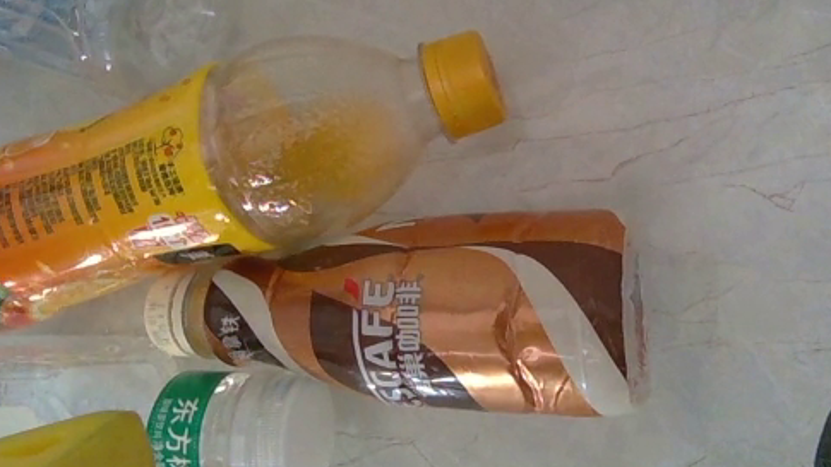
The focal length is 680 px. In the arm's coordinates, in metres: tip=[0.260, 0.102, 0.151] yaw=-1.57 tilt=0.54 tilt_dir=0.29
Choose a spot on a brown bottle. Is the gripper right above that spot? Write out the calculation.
Brown bottle: at (449, 332)
Where the gripper would land: (535, 348)
Gap right in the image ≈ -0.023 m
Gap up in the image ≈ 0.003 m
Image right, in the arm's axes = (cos(yaw), sin(yaw)) = (cos(-1.57), sin(-1.57)) = (0.001, -1.000)
Image up, in the arm's axes = (-sin(yaw), cos(yaw)) = (1.000, 0.001)
Move = gap right × image right + gap up × image up = -0.023 × (0.001, -1.000) + 0.003 × (1.000, 0.001) = (0.003, 0.023) m
New position = tip + move = (0.260, 0.102) + (0.003, 0.023) = (0.263, 0.125) m
Length of the move = √(0.003² + 0.023²) = 0.023 m
Lined up (within 0.02 m)? 0.023 ≥ 0.02, so no
